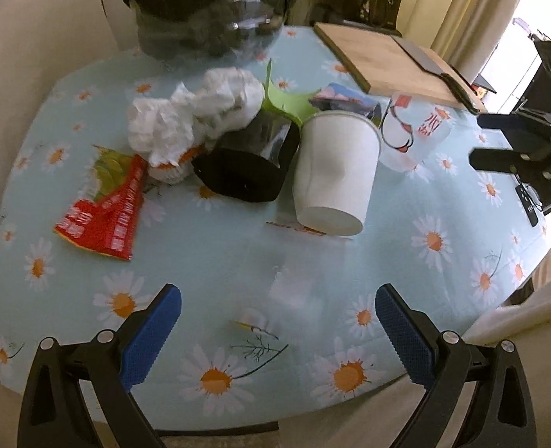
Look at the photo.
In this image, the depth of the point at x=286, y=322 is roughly 18 cm.
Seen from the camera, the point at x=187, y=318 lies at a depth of 17 cm.
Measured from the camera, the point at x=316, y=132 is 19 cm away.
